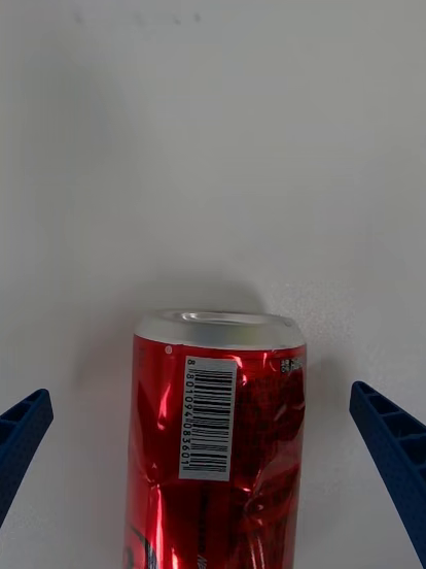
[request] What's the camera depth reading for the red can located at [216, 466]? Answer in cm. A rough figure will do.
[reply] 10 cm
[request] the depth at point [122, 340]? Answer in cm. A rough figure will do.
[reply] 15 cm
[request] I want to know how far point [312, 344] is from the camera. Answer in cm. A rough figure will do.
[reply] 15 cm
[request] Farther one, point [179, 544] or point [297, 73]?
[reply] point [297, 73]
